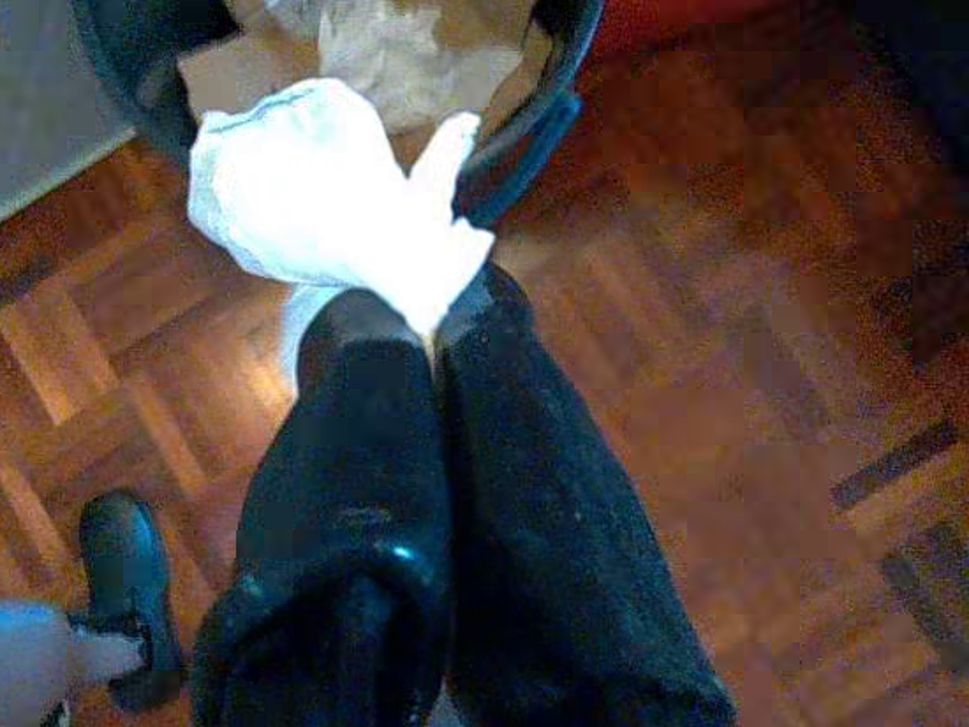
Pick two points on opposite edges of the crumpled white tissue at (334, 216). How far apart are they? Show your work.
Physical span ≈ 2.6 cm
Opposite edges: (310, 286), (374, 108)
Apparent span = √((374 - 310)² + (286 - 108)²) = 189 px
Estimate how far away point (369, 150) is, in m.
0.090
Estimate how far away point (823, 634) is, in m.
0.635
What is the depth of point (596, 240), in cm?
66.0
